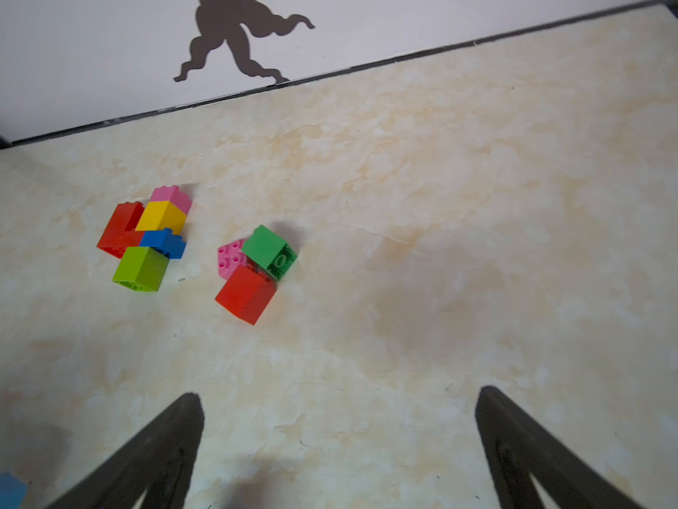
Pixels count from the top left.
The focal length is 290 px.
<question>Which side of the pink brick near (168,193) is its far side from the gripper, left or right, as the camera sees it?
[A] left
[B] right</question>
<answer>A</answer>
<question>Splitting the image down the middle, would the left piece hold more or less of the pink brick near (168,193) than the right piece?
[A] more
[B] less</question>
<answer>A</answer>
